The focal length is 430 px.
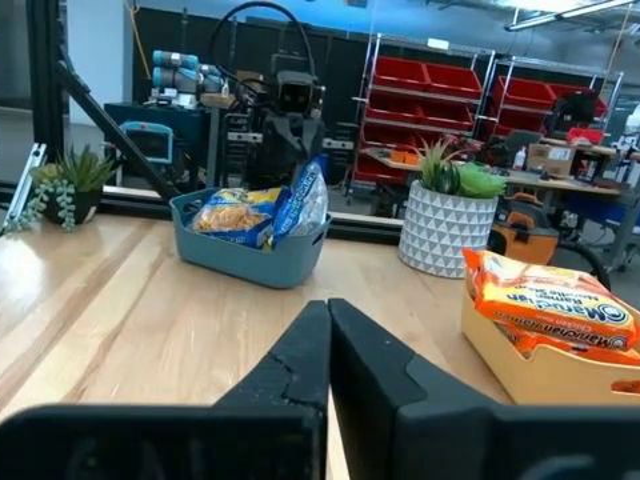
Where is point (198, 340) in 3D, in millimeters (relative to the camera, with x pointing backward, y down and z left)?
(-402, 96, 117)

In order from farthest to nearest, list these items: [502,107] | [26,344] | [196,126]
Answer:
[502,107], [196,126], [26,344]

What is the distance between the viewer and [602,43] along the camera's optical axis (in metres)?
4.737

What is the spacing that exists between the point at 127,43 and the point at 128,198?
4.052 metres

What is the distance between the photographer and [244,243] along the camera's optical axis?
52.3cm

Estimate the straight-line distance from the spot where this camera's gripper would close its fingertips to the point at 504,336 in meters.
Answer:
0.340

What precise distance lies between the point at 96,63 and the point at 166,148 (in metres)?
2.249

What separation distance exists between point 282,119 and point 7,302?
37.3 cm

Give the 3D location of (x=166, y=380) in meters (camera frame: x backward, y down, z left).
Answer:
(-0.341, 0.115, 0.126)

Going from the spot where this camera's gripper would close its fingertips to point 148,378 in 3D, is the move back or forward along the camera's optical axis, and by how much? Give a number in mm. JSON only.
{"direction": "forward", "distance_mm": 230}

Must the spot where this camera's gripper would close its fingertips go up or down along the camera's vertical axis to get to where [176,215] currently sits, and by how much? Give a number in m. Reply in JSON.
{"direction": "up", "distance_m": 0.051}

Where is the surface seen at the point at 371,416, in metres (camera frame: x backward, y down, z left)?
(-0.070, 0.028, -0.008)

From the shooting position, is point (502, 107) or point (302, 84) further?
point (502, 107)

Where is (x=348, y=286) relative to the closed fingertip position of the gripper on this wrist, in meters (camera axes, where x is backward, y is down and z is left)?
(-0.474, 0.042, -0.036)

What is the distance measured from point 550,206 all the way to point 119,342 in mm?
3842

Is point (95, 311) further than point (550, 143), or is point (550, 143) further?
point (550, 143)

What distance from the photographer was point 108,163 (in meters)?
0.630

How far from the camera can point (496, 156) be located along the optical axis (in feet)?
11.402

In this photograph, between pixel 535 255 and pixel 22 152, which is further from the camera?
pixel 22 152

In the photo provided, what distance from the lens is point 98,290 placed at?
0.459m

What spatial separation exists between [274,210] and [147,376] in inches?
10.35

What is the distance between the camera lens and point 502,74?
4.280m

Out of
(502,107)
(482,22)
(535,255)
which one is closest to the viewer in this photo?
(535,255)

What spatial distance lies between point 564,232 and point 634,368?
3.811 meters

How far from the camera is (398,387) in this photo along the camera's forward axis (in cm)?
6.4

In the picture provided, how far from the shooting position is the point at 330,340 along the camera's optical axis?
8.3 cm

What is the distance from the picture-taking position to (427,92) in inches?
156.19
